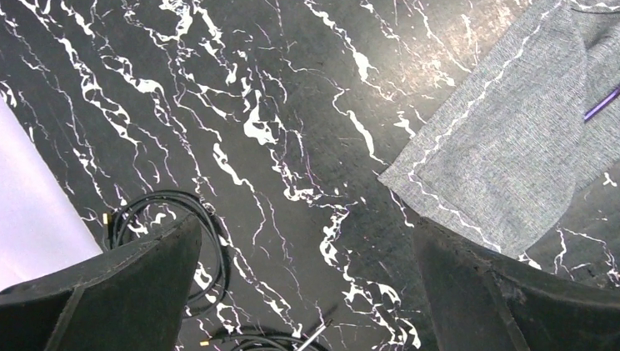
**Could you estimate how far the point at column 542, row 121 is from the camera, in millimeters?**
296

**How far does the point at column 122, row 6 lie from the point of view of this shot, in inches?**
15.7

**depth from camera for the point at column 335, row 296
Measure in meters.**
0.386

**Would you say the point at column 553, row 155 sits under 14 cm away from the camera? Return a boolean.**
false

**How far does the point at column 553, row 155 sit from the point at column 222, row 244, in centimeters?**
33.5

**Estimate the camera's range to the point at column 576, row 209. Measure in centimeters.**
32.4

